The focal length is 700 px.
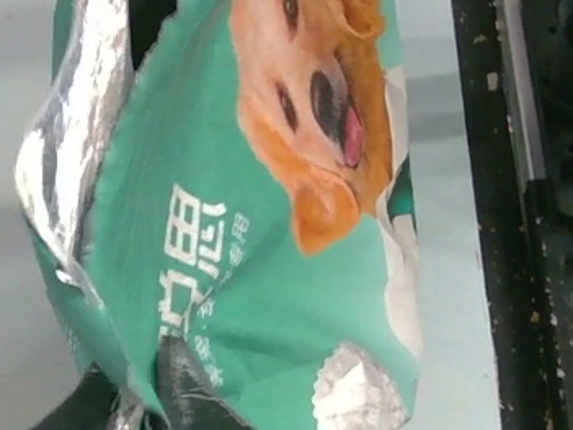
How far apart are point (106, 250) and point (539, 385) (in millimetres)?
389

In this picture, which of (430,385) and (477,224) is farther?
(477,224)

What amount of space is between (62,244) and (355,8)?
18.5 centimetres

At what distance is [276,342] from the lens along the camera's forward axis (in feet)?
0.642

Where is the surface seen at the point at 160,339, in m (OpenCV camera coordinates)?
(-0.026, 0.025, 0.139)

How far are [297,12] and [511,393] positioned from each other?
30.3 cm

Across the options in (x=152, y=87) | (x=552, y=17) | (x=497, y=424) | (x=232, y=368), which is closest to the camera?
(x=152, y=87)

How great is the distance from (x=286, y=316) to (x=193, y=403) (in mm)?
102

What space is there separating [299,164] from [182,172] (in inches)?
2.27

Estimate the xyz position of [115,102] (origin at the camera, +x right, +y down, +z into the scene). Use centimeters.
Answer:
(-3.1, -2.1, 12.7)

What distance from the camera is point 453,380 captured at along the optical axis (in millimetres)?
446

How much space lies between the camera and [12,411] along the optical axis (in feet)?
1.470

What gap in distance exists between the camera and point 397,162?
300mm

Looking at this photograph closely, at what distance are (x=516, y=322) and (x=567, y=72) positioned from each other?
6.38 inches

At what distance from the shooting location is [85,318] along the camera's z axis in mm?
105

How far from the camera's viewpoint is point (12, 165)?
0.547m

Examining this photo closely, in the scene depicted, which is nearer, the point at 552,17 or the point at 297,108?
the point at 297,108

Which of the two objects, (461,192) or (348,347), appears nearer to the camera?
(348,347)

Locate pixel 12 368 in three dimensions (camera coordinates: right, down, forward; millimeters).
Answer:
(-192, 107, 463)

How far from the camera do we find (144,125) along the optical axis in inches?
5.41

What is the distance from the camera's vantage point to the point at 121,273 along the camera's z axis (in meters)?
0.128

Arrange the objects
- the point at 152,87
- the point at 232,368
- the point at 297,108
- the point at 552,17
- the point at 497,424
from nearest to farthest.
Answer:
the point at 152,87
the point at 232,368
the point at 297,108
the point at 497,424
the point at 552,17

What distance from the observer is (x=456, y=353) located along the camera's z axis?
1.491 ft
